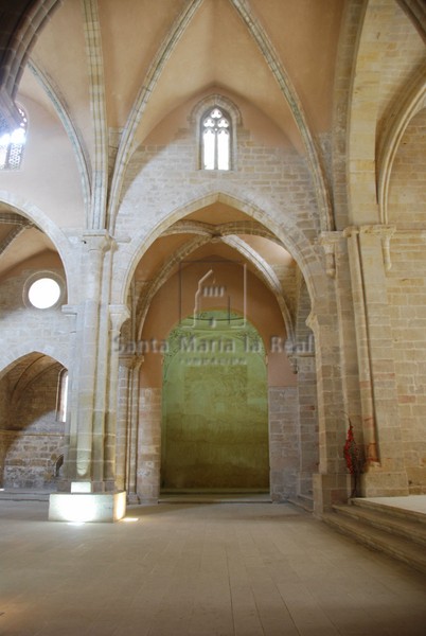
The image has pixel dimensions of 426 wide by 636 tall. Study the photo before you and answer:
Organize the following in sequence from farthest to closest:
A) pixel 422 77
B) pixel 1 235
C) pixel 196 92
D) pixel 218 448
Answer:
pixel 218 448
pixel 1 235
pixel 196 92
pixel 422 77

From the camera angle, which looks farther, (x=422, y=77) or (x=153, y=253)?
(x=153, y=253)

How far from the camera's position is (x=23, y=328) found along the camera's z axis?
1628cm

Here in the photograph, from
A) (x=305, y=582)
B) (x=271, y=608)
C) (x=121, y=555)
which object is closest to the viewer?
(x=271, y=608)

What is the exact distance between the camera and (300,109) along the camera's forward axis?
10938 mm

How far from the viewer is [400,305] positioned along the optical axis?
34.4ft

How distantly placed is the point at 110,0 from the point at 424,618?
34.8ft

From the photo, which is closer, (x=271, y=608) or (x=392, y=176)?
(x=271, y=608)

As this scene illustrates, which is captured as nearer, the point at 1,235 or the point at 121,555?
the point at 121,555

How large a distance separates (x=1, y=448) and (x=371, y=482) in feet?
50.3

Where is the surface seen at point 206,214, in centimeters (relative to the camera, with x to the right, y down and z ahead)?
(-19, -283, 1390)

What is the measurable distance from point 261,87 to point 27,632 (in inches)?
450

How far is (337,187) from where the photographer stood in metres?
10.9

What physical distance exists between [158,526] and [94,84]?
8639mm

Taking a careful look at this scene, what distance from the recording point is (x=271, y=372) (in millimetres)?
16516

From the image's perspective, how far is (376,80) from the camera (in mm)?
10016

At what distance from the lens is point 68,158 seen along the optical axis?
39.3 ft

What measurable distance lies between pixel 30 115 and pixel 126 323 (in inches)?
269

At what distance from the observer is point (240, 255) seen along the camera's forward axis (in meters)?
16.8

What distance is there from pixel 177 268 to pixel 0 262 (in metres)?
5.59

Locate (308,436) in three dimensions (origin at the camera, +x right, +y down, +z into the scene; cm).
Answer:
(289, 356, 1527)

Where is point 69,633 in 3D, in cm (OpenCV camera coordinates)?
(-86, 188, 303)

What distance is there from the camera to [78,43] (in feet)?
33.0
